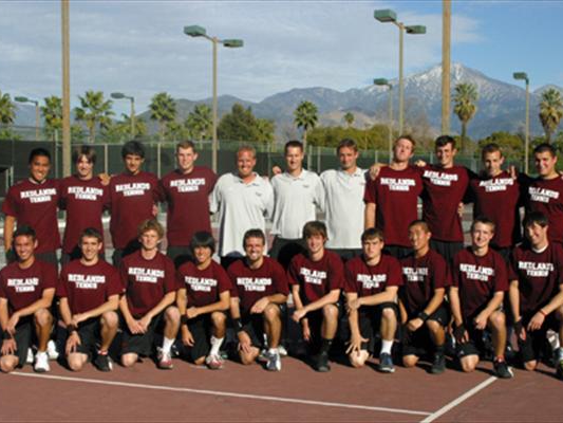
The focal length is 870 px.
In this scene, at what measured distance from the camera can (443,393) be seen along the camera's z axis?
6.79 metres

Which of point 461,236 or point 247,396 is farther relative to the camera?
point 461,236

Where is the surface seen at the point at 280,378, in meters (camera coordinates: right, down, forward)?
(-0.01, 1.40, 7.33)

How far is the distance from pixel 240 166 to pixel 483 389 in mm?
2926

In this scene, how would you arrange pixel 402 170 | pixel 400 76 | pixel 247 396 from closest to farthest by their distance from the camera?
pixel 247 396, pixel 402 170, pixel 400 76

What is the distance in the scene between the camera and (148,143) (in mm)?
37212

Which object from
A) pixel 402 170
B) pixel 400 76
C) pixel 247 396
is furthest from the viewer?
pixel 400 76

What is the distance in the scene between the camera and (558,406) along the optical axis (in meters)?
6.42

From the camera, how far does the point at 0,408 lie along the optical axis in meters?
6.33

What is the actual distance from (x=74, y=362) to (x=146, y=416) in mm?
1630

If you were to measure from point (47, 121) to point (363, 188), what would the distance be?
7294cm

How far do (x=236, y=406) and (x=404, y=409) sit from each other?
1.23 m

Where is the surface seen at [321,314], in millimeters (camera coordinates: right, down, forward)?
(359, 922, 7776)

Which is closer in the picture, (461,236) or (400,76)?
(461,236)

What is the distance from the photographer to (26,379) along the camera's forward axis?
731cm

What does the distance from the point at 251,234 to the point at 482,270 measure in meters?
2.03

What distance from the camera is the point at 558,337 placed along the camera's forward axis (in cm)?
744

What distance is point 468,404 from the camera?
6.47 meters

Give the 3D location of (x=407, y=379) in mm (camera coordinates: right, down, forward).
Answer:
(1056, 1406, 7292)

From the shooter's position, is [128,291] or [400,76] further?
[400,76]

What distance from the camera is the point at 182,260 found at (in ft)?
26.8

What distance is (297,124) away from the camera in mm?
76807

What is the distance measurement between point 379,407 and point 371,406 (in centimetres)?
7
